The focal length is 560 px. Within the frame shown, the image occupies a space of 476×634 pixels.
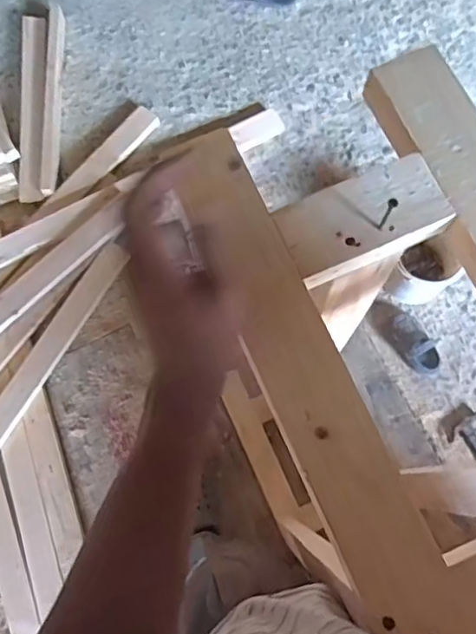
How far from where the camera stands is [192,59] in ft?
5.602

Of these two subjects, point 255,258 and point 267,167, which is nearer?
point 255,258

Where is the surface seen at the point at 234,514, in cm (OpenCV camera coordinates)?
(-0.8, 47.8, 134.5)

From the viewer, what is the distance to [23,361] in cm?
141.5

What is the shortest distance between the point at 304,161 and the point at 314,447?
1.336 meters

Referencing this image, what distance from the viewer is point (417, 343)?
1.451m

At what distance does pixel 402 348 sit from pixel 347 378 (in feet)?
3.647

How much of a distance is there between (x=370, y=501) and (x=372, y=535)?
0.022m

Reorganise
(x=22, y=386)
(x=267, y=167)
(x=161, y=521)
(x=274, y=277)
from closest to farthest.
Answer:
(x=161, y=521)
(x=274, y=277)
(x=22, y=386)
(x=267, y=167)

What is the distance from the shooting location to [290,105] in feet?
5.462

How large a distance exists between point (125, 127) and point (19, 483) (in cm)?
100.4

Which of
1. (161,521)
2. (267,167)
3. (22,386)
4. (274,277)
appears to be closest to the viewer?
(161,521)

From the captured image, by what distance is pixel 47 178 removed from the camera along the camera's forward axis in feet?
5.113

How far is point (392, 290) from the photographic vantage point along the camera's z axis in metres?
1.510

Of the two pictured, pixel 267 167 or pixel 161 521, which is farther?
pixel 267 167

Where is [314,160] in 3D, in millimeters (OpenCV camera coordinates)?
(218, -446, 1616)

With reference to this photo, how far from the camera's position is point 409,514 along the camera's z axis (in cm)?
38.6

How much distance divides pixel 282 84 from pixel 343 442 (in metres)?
1.495

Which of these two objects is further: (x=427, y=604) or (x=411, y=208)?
(x=411, y=208)

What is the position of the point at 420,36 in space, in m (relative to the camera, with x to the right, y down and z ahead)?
(0.551, -0.847, 1.722)

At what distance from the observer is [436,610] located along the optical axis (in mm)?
372

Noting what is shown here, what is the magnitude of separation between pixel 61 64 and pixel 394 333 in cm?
123.9

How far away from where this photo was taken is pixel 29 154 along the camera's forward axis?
1.555 meters
